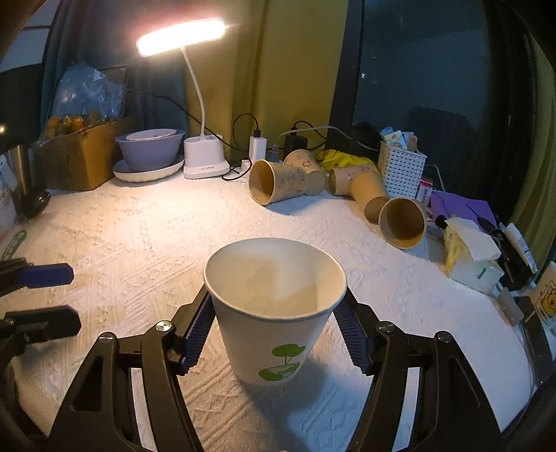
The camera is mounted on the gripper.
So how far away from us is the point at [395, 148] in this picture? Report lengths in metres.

0.390

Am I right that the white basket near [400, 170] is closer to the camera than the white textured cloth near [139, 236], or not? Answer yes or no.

no

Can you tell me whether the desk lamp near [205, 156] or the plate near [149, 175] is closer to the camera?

plate

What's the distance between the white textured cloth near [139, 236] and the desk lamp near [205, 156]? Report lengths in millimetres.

270

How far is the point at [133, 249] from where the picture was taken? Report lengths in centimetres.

21.9

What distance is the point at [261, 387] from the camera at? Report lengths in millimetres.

118

